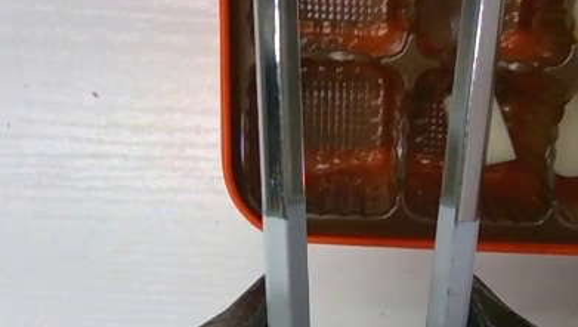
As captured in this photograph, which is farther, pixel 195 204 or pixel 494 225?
pixel 195 204

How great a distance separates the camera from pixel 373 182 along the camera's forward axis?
0.185 m

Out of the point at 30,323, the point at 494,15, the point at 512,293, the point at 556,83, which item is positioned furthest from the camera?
the point at 30,323

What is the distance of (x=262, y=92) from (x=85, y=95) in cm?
14.9

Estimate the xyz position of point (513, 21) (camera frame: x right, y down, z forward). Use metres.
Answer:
(0.064, -0.040, 0.177)

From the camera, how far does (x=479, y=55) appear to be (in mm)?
93

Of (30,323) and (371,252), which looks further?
(30,323)

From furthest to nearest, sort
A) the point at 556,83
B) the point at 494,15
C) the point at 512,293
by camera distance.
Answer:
the point at 512,293 > the point at 556,83 > the point at 494,15

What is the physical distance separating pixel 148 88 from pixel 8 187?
0.208 ft

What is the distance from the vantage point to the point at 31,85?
231mm

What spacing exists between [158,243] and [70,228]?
0.105 feet

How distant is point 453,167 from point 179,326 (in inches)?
6.89

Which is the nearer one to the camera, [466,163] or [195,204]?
[466,163]

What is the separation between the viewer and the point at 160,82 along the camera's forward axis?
0.226 meters

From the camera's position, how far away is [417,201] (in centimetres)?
17.6

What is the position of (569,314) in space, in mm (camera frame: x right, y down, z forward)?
(106, 57, 226)

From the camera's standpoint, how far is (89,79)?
22.8 centimetres

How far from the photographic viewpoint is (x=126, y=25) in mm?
223

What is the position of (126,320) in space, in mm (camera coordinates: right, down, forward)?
(-60, 59, 248)

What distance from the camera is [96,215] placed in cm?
23.9

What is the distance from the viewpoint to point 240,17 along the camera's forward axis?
0.166 m

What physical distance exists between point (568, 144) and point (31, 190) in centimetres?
18.4

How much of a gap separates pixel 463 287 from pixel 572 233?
0.282ft
